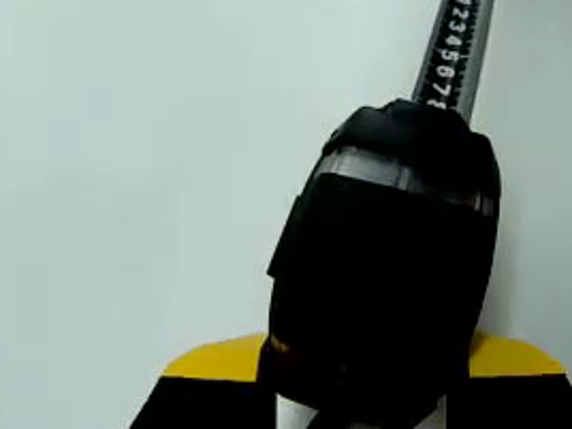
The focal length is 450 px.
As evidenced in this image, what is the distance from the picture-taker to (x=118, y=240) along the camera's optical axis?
0.19 meters

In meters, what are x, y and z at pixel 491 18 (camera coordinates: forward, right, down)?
(0.206, 0.108, -0.103)

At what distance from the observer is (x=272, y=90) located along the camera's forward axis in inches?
8.14

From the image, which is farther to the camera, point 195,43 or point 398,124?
point 195,43

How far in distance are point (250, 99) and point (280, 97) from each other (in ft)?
0.05

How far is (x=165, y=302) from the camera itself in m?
0.18

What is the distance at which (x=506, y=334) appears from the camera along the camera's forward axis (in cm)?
15.0

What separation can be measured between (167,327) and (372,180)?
121mm

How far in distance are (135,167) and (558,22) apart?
234 mm

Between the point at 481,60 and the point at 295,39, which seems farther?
the point at 295,39

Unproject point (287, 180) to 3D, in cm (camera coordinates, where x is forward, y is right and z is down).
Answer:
(18.8, 0.0, -1.4)

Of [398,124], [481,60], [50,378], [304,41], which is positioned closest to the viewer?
[398,124]

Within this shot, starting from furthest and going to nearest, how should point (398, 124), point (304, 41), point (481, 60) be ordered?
point (304, 41)
point (481, 60)
point (398, 124)

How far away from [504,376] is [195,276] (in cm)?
12.2

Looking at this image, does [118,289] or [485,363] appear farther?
[118,289]

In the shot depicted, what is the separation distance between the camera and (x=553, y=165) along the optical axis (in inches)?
6.72

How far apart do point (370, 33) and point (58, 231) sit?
0.597ft

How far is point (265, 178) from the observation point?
19.0 centimetres

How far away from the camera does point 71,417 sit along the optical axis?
162 mm

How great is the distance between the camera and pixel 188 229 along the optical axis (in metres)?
0.19

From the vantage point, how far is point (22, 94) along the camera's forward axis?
23.4 cm

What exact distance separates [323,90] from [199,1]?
10.3 centimetres

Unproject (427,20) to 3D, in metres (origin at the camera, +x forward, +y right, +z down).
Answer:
(0.211, 0.072, -0.100)
